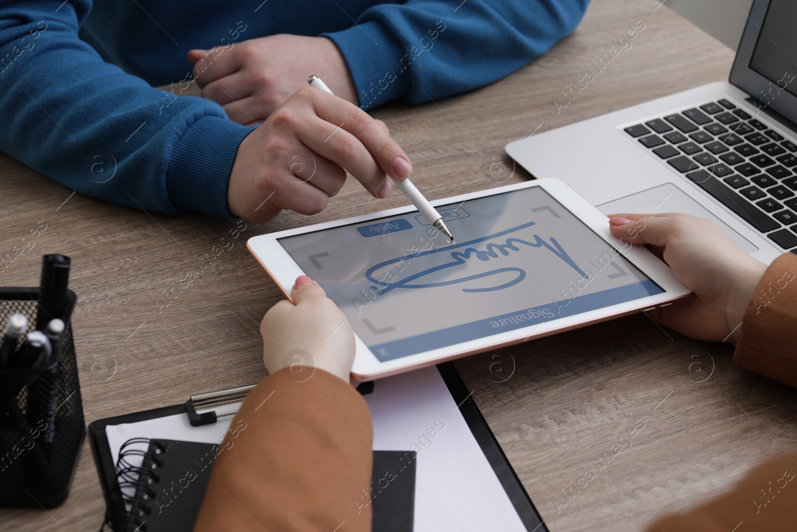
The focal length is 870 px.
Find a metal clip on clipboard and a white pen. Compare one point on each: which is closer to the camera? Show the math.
Metal clip on clipboard: pixel (231, 400), depth ≈ 46.8 cm
White pen: pixel (404, 184), depth ≈ 55.4 cm
Compare the depths: 46.8 < 55.4
Answer: metal clip on clipboard
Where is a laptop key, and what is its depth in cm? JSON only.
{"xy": [734, 202], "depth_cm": 59.6}
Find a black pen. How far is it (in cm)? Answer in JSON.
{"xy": [53, 288], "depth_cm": 39.2}
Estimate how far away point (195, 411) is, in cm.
46.2
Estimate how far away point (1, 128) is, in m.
0.622
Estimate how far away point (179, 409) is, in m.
0.465
